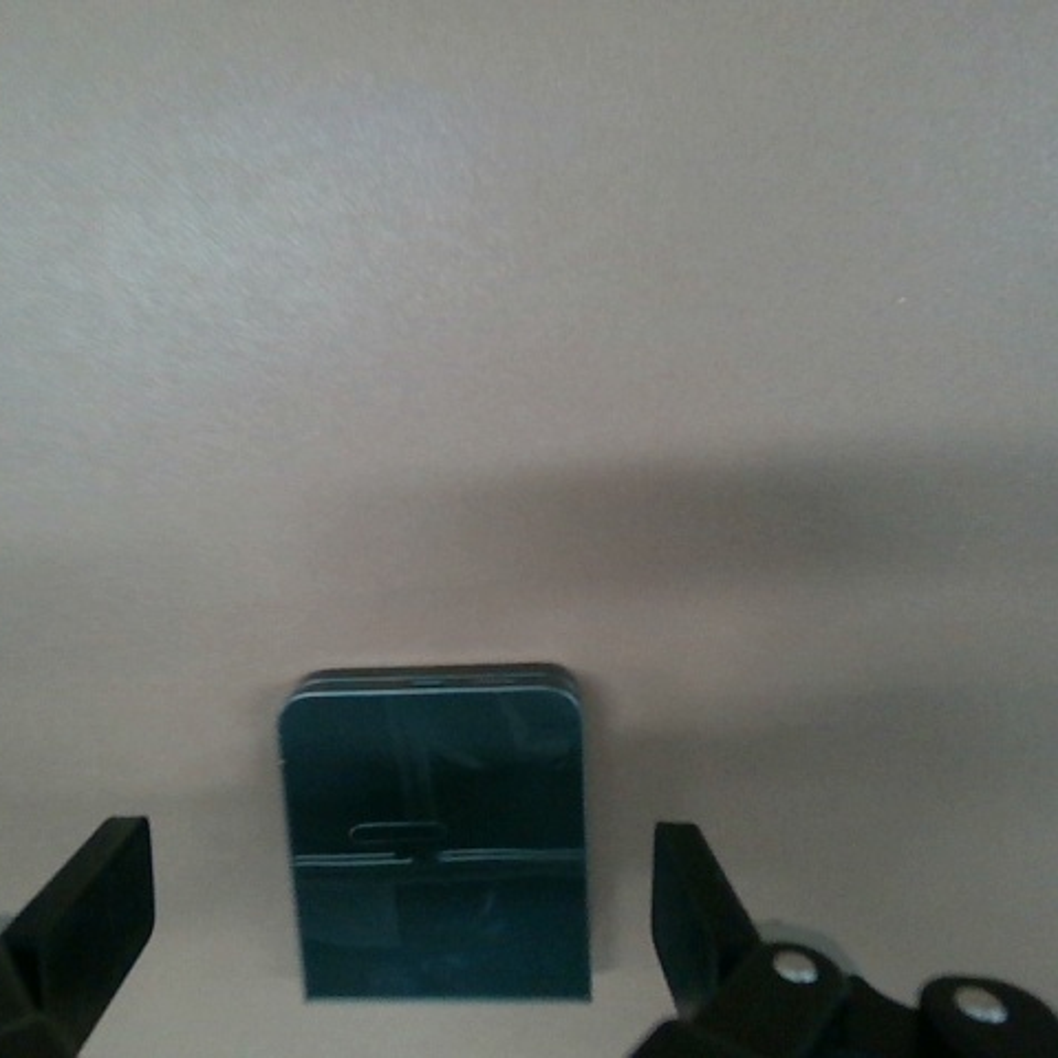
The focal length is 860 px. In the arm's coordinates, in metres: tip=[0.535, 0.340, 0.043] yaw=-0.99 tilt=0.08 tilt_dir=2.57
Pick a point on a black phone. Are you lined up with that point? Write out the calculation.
Black phone: pixel (433, 838)
Spot straight below the gripper: (427, 769)
Error right in the image ~ 0.001 m
Error up in the image ~ -0.017 m
Image right, in the arm's axes = (cos(yaw), sin(yaw)) = (cos(-0.99), sin(-0.99)) = (0.549, -0.836)
Image up, in the arm's axes = (-sin(yaw), cos(yaw)) = (0.836, 0.549)
Move = error right * image right + error up * image up = 0.001 * (0.549, -0.836) + (-0.017) * (0.836, 0.549) = (-0.014, -0.010) m
Target = tip + move = (0.535, 0.340) + (-0.014, -0.010) = (0.521, 0.330) m
Distance to move = sqrt((-0.014)**2 + (-0.010)**2) = 0.017 m
Lined up (within 0.02 m)? 0.017 < 0.02, so yes
